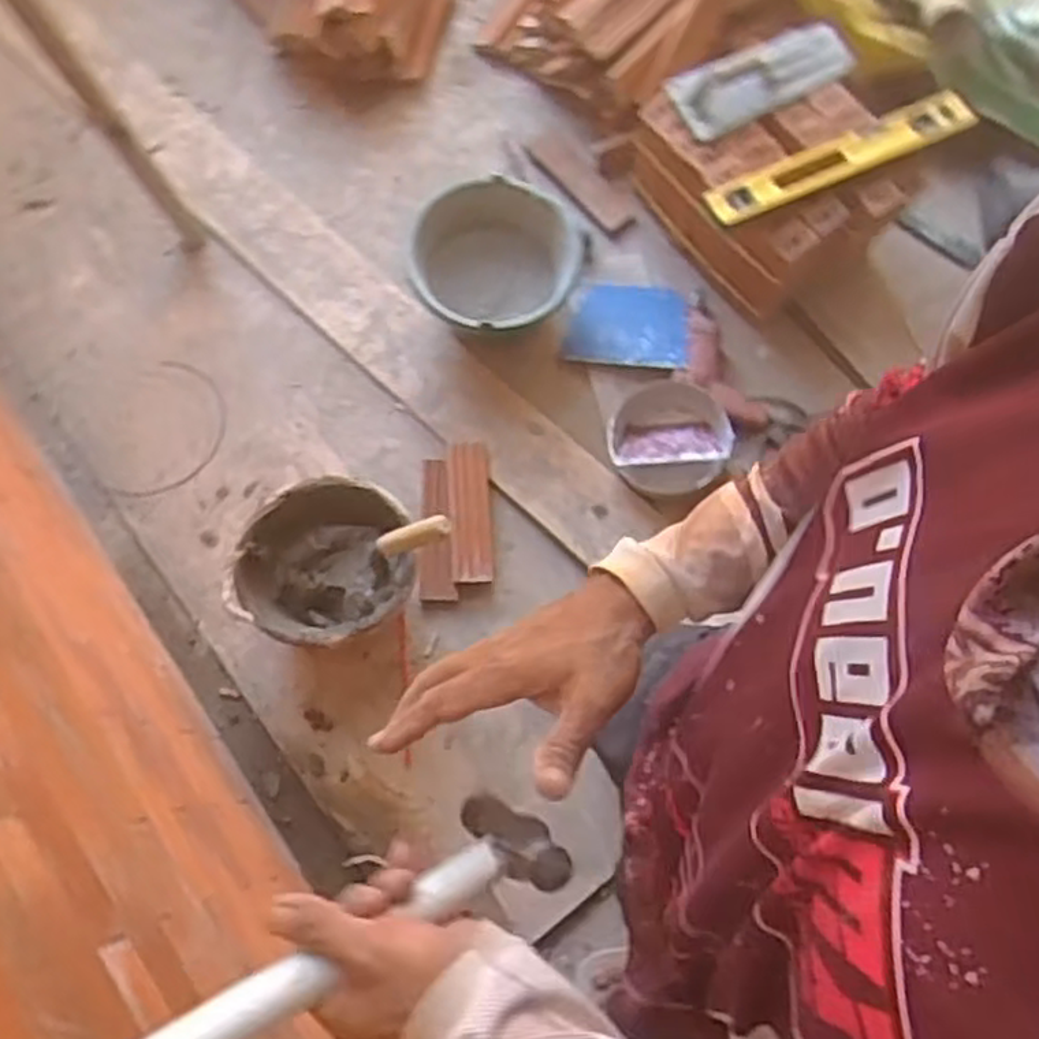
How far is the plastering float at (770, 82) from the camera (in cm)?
142.6
